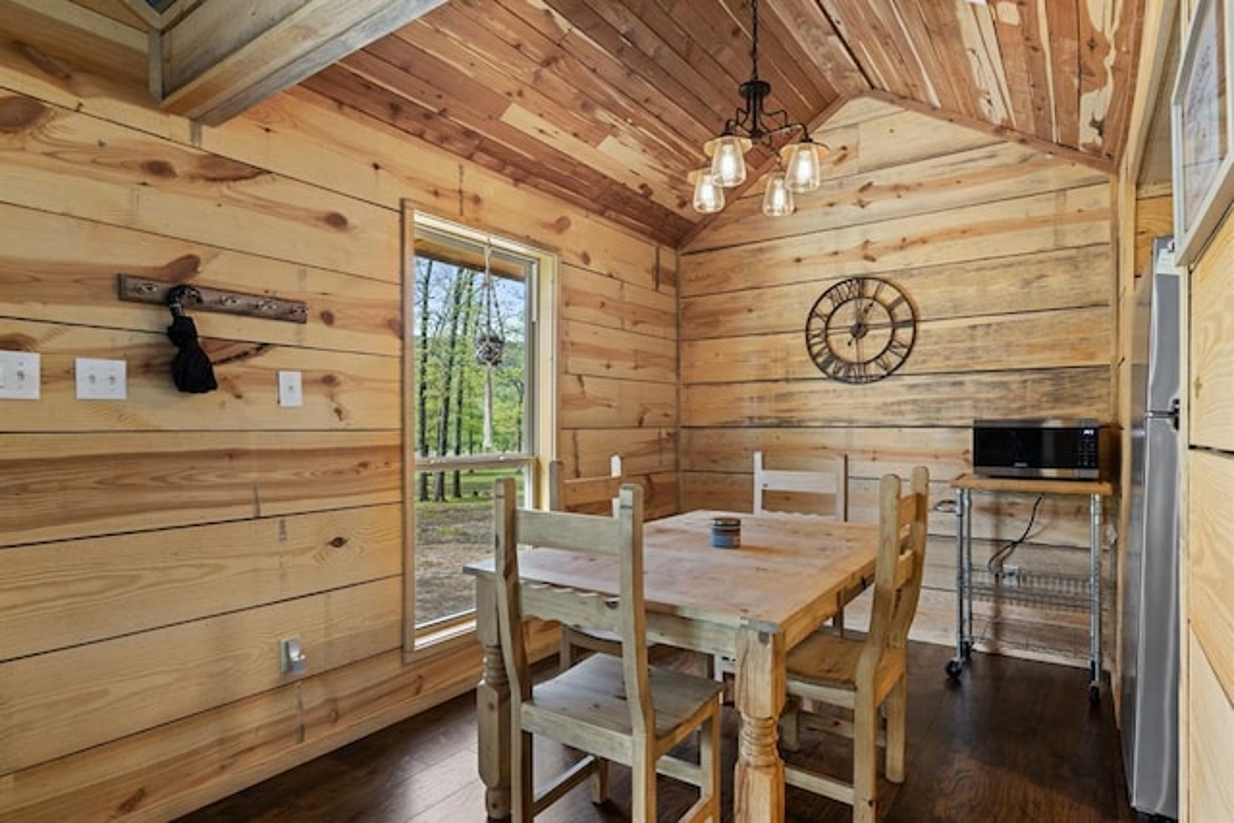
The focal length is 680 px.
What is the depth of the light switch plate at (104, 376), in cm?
187.9
